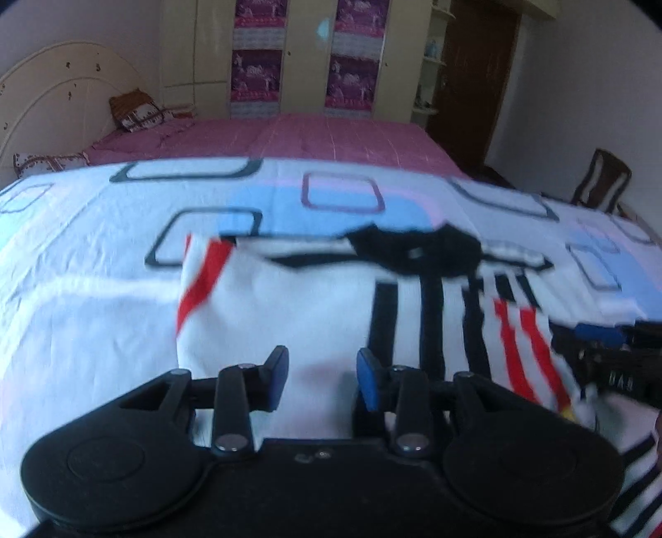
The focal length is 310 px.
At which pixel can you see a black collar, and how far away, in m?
(414, 248), 0.309 m

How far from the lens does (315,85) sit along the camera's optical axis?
2050 millimetres

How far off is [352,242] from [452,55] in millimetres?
3141

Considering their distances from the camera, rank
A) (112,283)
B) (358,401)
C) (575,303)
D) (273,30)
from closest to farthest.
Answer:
(358,401) → (112,283) → (575,303) → (273,30)

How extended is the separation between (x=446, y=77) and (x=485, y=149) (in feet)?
3.24

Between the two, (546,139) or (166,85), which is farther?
(546,139)

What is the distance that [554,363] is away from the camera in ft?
0.66

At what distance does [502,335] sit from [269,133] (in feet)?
4.74

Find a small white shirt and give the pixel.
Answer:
[298,306]

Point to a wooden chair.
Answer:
(604, 182)

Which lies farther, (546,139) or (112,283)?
(546,139)

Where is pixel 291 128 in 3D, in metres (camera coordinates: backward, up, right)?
(-1.418, 0.771, -0.167)

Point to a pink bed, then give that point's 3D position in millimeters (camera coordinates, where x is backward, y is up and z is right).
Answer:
(290, 137), at (-1303, 664, -158)

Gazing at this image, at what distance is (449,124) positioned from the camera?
8.929 feet

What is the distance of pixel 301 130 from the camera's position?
4.654 ft

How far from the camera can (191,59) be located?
175.3cm

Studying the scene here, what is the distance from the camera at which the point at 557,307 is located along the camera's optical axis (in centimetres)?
26.0

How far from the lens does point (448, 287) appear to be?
241 mm

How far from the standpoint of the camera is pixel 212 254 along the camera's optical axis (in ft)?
0.77

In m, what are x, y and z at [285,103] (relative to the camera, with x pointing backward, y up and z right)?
(-2.126, 1.400, -0.309)

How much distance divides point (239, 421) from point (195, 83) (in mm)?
2617
